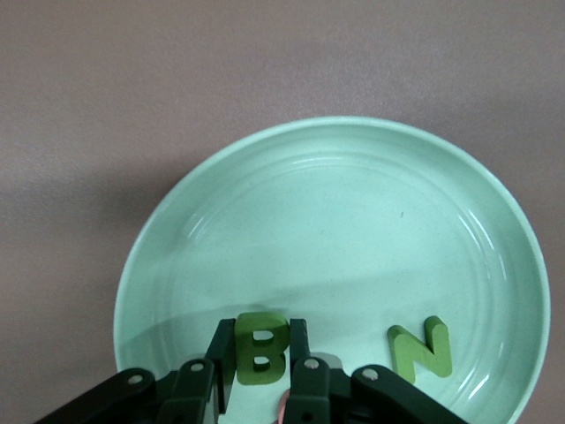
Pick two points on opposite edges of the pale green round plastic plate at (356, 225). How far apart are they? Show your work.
Real size: about 18.1 cm
Edge pixels: (142, 229), (547, 288)
Size in pixels = sqrt((547 - 142)^2 + (288 - 229)^2) = 409 px
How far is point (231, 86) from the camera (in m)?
0.158
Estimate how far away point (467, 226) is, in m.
0.166
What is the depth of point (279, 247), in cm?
16.9
